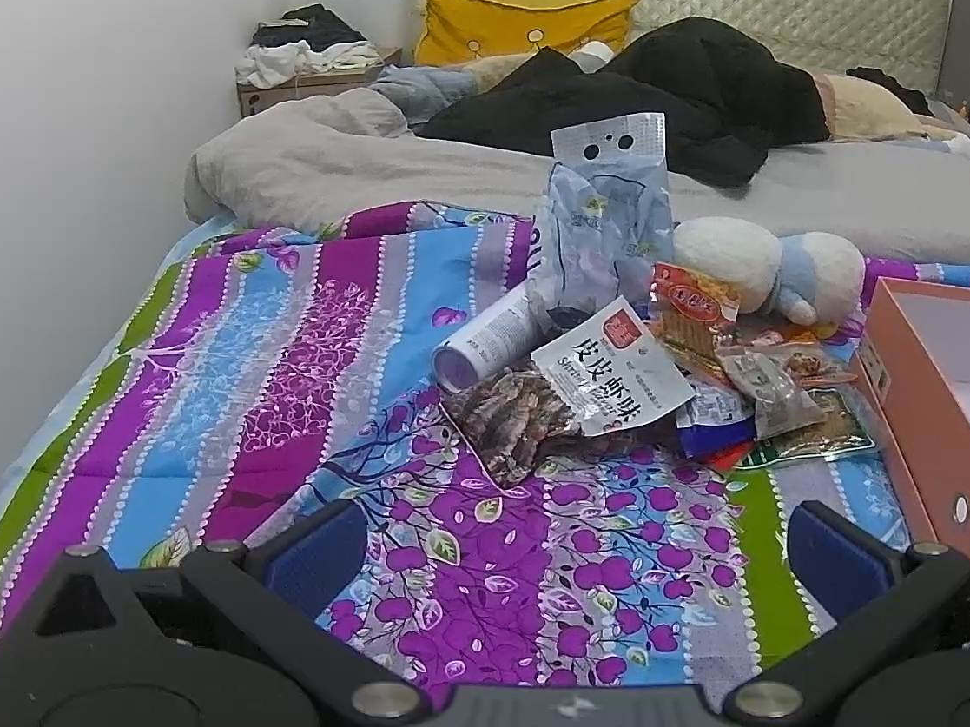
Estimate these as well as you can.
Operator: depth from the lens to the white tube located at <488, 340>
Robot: 57.4 cm
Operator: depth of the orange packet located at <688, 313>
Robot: 61.8 cm
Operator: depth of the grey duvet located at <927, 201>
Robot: 90.8 cm
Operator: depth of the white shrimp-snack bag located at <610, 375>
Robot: 55.1 cm
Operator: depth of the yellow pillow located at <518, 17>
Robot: 169.0 cm
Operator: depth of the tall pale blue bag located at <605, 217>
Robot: 69.4 cm
